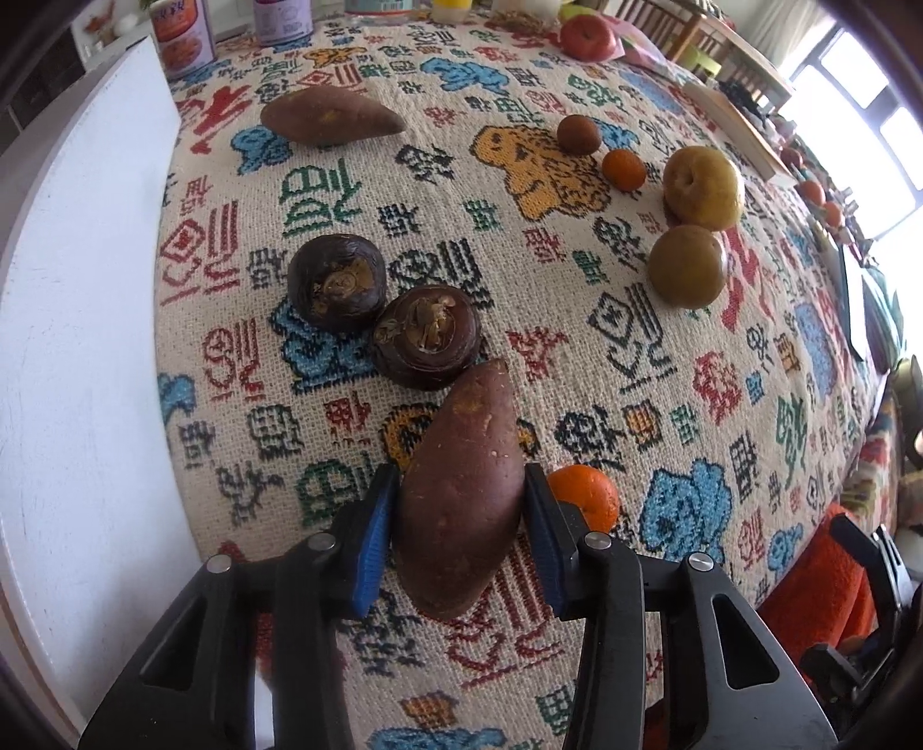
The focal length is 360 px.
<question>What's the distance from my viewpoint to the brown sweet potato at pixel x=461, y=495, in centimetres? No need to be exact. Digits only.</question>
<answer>10</answer>
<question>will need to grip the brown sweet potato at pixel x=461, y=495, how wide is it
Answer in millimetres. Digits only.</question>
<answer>37</answer>
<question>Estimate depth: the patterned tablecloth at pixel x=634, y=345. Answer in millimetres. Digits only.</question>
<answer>166</answer>
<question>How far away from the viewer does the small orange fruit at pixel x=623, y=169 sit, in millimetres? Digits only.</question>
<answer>184</answer>
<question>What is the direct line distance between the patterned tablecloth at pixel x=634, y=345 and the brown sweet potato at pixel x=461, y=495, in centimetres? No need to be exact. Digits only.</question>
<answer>12</answer>
